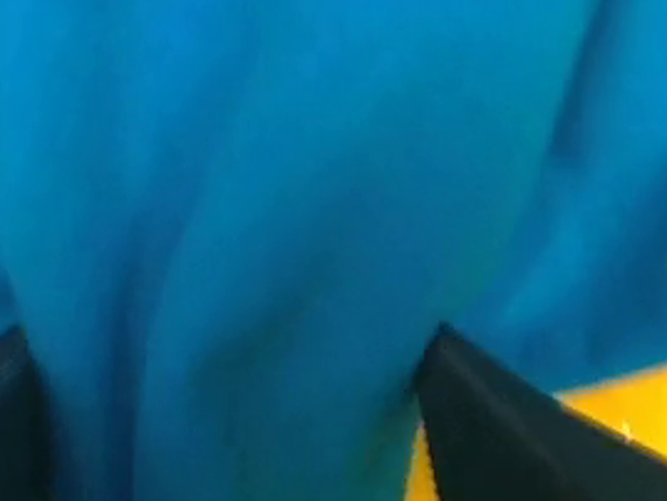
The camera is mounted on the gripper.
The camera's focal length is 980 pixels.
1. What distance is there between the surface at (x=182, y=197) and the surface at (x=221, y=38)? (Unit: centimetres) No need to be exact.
2 cm
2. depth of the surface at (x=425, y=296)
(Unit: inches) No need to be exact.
5 in
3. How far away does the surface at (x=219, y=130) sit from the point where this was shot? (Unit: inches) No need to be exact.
4 in
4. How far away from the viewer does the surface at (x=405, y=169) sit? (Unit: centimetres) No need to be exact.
12 cm
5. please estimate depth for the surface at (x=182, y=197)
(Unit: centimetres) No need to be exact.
12 cm
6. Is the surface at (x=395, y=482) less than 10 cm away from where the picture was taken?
No
